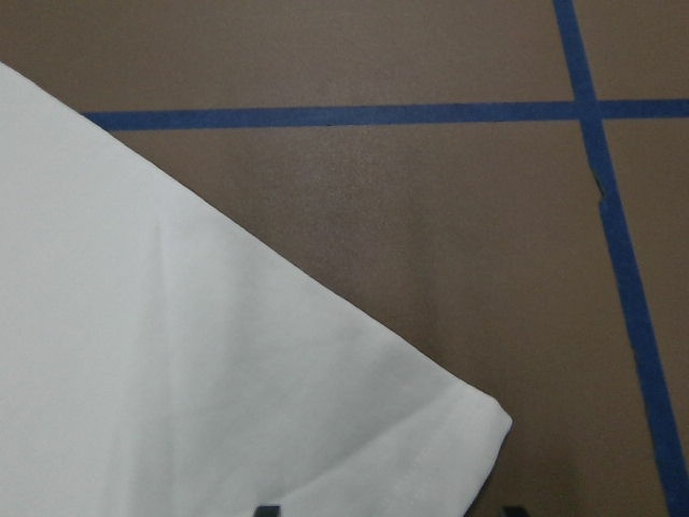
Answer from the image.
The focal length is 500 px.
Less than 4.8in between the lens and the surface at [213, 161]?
no
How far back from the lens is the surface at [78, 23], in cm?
~23.8cm
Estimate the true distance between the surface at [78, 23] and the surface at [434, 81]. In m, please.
~0.173m
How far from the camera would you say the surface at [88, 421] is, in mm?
~170mm
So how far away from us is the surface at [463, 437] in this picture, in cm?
~16.9cm
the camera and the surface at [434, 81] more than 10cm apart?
yes
